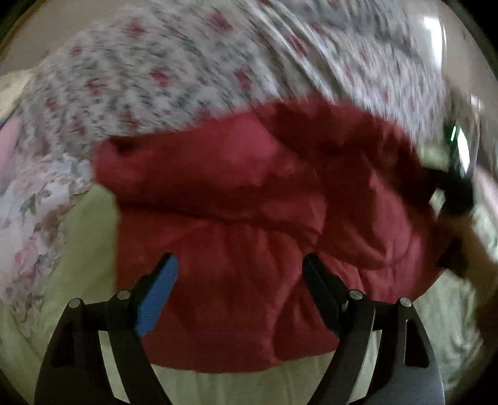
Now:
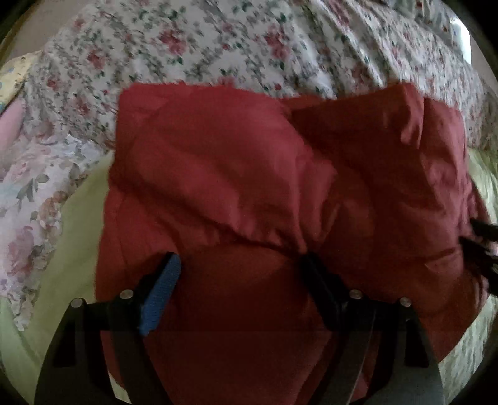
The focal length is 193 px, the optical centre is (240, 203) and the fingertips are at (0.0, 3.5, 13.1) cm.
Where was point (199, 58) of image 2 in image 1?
[182, 91]
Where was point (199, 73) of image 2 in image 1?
[182, 105]
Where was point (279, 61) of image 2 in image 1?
[247, 93]
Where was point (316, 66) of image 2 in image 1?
[277, 95]
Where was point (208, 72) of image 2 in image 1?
[189, 104]
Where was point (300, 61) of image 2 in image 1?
[263, 92]
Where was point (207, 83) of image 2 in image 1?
[189, 112]
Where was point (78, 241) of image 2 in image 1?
[82, 249]
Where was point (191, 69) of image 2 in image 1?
[175, 100]
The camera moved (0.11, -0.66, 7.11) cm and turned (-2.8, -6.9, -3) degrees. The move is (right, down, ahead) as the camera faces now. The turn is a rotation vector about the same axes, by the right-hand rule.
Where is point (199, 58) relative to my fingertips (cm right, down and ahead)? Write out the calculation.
Same point in image 1: (182, 91)
Lens distortion: too large to triangulate
Depth by eye ~ 20.4 cm
Right of the camera ~ -5.7 cm
Down from the camera ~ -20.0 cm
Offset = (right, down, depth) - fingertips = (-5.7, -20.0, 20.4) - (0.0, 3.5, 13.1) = (-5.7, -23.5, 7.3) cm
Between the fingers? no
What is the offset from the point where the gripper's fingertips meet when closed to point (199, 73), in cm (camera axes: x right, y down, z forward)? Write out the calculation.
Same point in image 1: (182, 105)
Lens distortion: too large to triangulate
Depth by eye ~ 22.3 cm
Right of the camera ~ -5.8 cm
Down from the camera ~ -18.3 cm
Offset = (right, down, depth) - fingertips = (-5.8, -18.3, 22.3) - (0.0, 3.5, 13.1) = (-5.8, -21.8, 9.2) cm
Between the fingers? no
